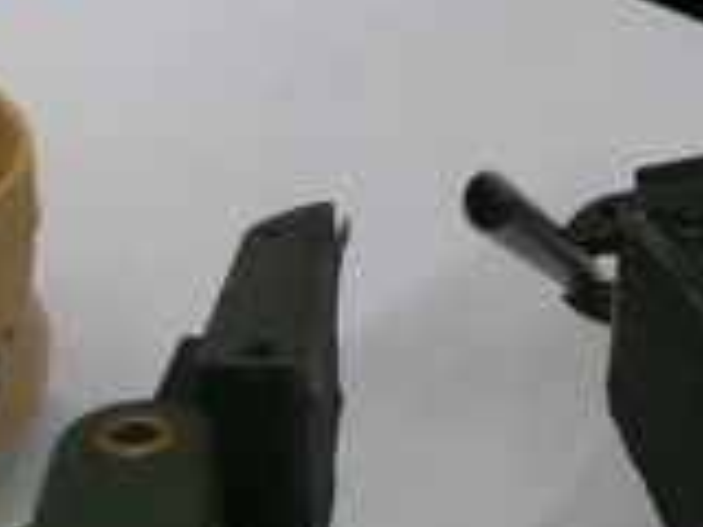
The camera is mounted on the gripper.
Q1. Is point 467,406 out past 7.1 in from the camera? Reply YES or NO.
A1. YES

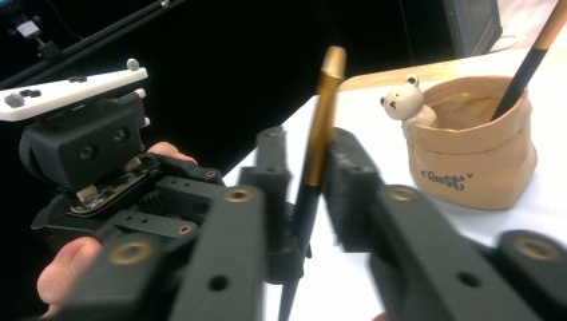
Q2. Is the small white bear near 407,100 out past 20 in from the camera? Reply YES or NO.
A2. NO

